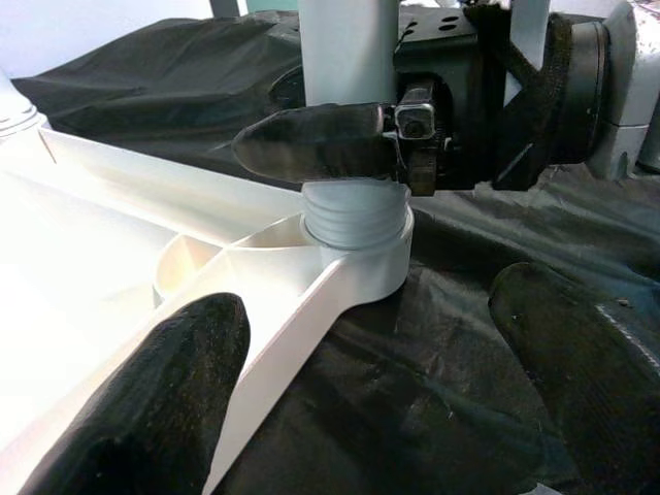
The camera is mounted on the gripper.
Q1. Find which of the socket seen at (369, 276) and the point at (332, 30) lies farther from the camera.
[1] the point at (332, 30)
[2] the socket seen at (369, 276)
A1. 2

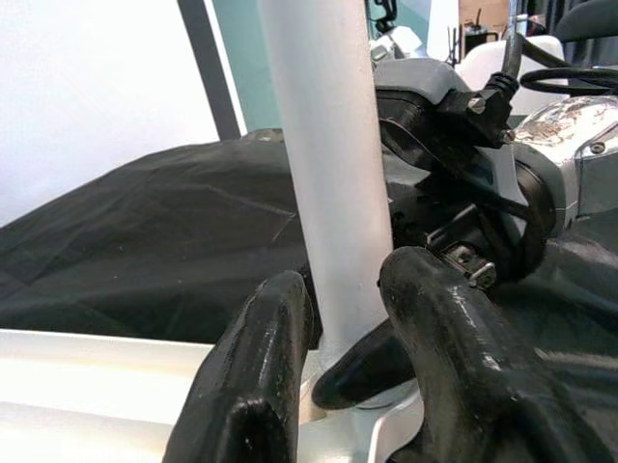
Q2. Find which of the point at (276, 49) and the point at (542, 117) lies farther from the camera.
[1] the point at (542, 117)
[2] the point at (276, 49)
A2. 1

